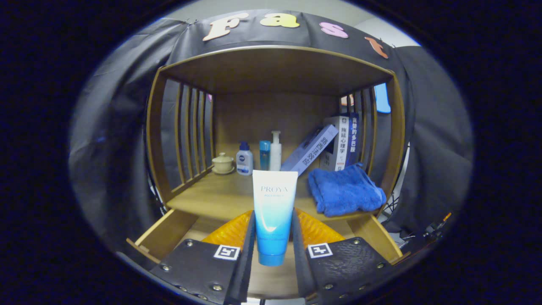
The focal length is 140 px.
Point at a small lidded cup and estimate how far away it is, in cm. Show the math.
Position in the image: (222, 163)
Edges: (212, 164), (234, 163)
Apparent span = √((234 − 212)² + (164 − 163)²) = 22 px
Physical span ≈ 8.1 cm
Depth = focal length × physical span / apparent span = 140 × 8.1 / 22 = 51.5 cm
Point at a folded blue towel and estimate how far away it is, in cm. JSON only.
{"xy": [345, 190], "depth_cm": 26.7}
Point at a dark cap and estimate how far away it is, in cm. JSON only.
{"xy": [244, 145], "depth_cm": 48.3}
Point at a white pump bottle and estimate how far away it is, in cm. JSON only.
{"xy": [276, 151], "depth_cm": 50.2}
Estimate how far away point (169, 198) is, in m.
0.271
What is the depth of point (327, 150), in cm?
48.3
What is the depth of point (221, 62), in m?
0.229
